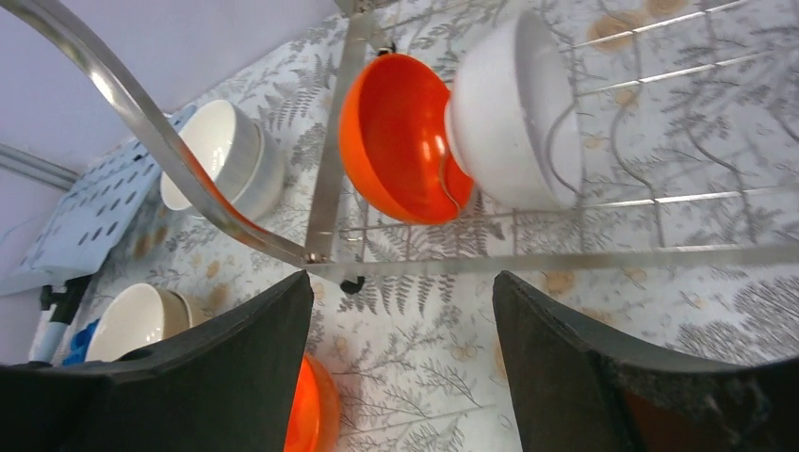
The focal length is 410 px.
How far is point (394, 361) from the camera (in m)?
0.31
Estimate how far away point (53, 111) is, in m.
0.64
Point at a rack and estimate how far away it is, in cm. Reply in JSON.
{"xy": [683, 68], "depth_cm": 28.6}
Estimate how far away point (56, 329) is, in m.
0.53
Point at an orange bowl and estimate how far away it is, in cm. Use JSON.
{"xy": [392, 137], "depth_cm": 27.2}
